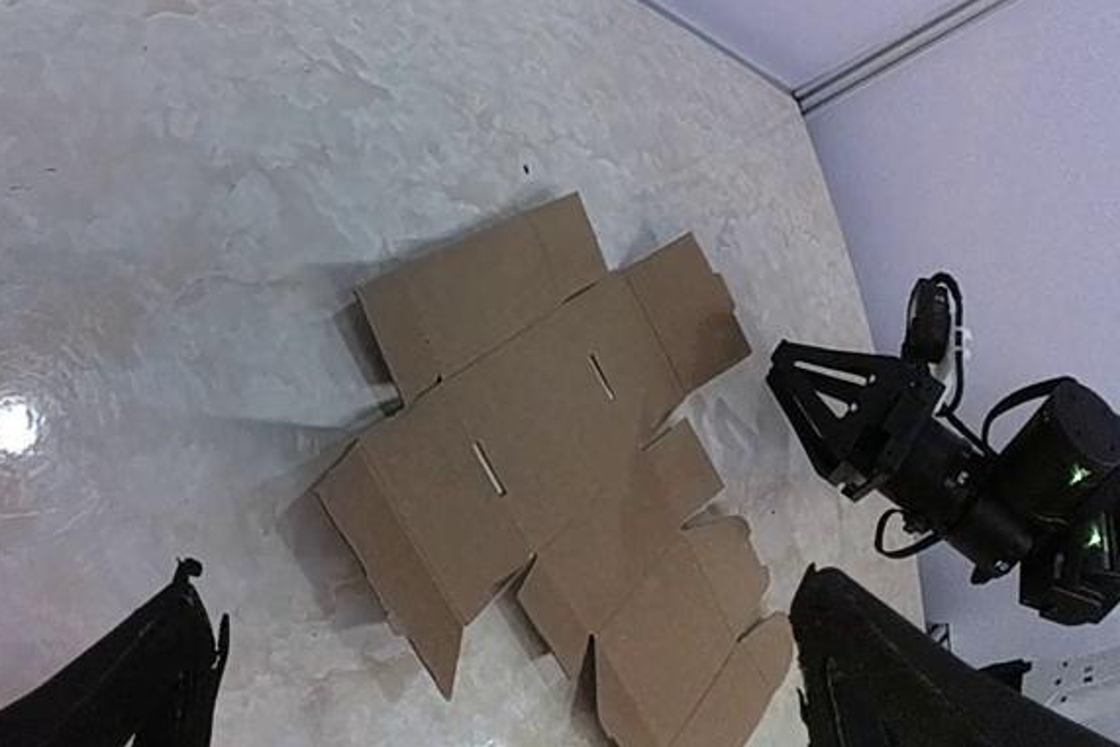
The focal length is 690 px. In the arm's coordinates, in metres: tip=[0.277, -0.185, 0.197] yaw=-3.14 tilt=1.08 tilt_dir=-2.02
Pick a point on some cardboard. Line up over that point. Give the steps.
Cardboard: pixel (542, 365)
Spot straight below the gripper: (188, 594)
Error right in the picture ≈ 0.182 m
Error up in the picture ≈ 0.133 m
Picture right, in the arm's axes = (cos(yaw), sin(yaw)) = (cos(-3.14), sin(-3.14)) = (-1.000, -0.002)
Picture up, in the arm's axes = (-sin(yaw), cos(yaw)) = (0.002, -1.000)
Move = error right · picture right + error up · picture up = 0.182 · (-1.000, -0.002) + 0.133 · (0.002, -1.000) = (-0.182, -0.133) m
Target = tip + move = (0.277, -0.185) + (-0.182, -0.133) = (0.095, -0.318) m
Distance to move = √((-0.182)² + (-0.133)²) = 0.225 m
Lined up already (within 0.02 m)? 0.225 ≥ 0.02, so no
